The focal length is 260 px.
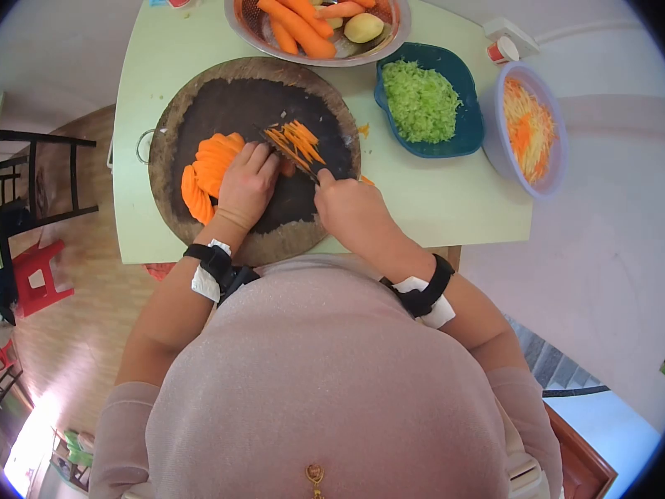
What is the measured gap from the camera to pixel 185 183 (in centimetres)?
32.6

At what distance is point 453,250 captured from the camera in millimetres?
1402

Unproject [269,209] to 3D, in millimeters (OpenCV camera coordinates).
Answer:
(-95, -61, 382)

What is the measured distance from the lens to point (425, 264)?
26.9 cm

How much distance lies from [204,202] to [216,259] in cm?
10.4

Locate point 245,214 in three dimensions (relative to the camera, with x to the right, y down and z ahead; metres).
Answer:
(-0.114, -0.045, 0.321)

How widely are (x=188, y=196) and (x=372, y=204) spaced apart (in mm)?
264

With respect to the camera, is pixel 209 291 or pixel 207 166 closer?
pixel 209 291

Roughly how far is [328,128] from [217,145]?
17.1cm

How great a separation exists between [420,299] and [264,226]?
0.246 meters

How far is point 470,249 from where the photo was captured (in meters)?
1.167

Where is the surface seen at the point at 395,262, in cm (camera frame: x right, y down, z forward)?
(6.7, 1.4, 26.7)

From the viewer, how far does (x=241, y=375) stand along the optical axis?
141 millimetres

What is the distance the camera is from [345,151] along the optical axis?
382 millimetres

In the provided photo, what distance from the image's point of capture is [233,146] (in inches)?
12.83

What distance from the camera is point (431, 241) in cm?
47.6

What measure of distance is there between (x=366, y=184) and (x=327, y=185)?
0.046 m

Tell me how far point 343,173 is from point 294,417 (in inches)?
13.48

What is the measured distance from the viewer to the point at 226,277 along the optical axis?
1.020ft
